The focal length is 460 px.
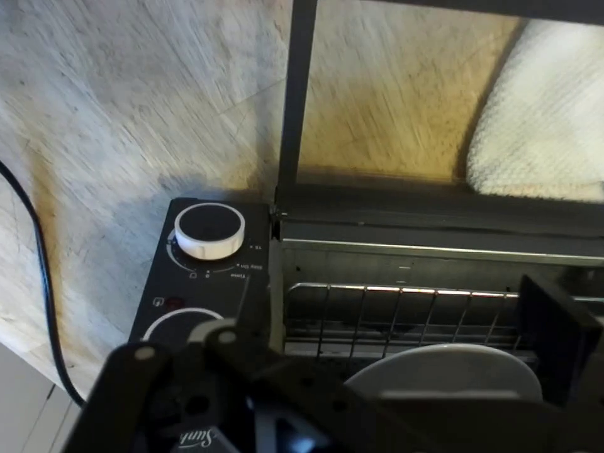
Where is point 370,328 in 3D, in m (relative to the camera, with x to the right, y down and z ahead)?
(0.057, 0.085, 0.386)

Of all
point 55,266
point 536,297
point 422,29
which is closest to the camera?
point 536,297

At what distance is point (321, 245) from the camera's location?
0.322m

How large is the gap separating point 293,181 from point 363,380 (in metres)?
0.143

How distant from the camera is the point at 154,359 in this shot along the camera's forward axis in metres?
0.105

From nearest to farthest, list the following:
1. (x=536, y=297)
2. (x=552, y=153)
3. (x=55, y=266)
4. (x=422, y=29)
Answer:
(x=536, y=297), (x=422, y=29), (x=552, y=153), (x=55, y=266)

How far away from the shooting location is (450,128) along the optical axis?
326mm

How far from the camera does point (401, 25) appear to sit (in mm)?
288

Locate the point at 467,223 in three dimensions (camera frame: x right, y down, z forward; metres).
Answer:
(0.123, -0.002, 0.341)

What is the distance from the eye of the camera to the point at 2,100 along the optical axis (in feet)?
0.992

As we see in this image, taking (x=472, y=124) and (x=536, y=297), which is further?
(x=472, y=124)

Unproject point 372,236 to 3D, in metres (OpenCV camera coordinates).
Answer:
(0.050, 0.007, 0.331)

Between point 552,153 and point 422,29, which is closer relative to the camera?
point 422,29

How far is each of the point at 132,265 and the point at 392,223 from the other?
0.211m

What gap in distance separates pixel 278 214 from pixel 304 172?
3.9 cm

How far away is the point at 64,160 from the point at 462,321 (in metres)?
0.334

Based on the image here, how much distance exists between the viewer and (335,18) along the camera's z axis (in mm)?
284

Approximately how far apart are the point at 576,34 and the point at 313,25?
17.0 centimetres

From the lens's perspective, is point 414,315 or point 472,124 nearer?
point 472,124

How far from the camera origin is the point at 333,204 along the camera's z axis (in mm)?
325

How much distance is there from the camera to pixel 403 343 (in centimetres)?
39.0

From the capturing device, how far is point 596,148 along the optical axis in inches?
12.65
